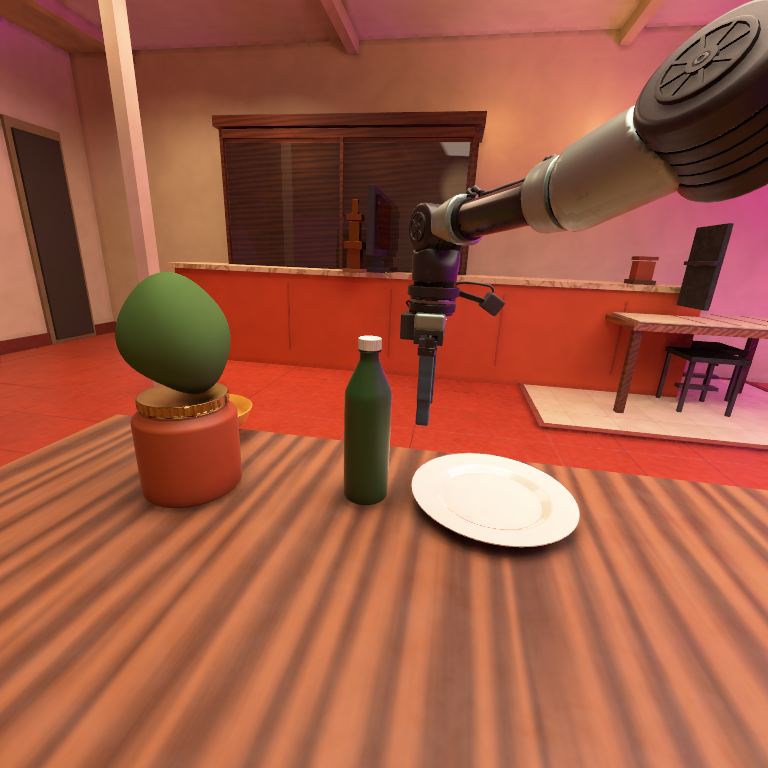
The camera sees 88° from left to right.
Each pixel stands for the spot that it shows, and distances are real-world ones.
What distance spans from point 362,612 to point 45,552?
410 millimetres

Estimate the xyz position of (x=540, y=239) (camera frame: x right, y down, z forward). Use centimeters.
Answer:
(170.1, -157.1, 428.6)

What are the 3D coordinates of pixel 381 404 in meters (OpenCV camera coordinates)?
(-0.004, 0.030, 0.569)

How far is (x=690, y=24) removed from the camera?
11.661 feet

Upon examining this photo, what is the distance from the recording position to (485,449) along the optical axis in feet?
8.221

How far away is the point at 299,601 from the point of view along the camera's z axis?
442 mm

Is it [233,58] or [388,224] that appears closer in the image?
[388,224]

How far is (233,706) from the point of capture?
1.106ft

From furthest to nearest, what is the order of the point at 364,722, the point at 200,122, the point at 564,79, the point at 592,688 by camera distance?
the point at 200,122
the point at 564,79
the point at 592,688
the point at 364,722

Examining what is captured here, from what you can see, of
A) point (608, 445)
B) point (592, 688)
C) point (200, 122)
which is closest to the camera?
point (592, 688)

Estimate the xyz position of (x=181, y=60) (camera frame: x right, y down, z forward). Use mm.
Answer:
(-2253, -3599, 4386)

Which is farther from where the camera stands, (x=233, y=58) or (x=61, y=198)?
(x=61, y=198)

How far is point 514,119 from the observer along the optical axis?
4007 millimetres

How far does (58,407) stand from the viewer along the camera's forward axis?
9.421 ft

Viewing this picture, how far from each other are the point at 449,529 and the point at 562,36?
5.001m

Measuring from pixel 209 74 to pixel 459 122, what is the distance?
294.2 centimetres

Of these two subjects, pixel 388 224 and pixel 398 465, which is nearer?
pixel 398 465

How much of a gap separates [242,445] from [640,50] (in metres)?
5.096

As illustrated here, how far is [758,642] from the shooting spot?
16.39 inches

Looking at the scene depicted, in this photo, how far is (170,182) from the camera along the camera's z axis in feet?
15.768

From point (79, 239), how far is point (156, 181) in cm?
121.5

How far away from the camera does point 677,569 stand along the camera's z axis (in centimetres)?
51.3

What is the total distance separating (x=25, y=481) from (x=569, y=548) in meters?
0.849
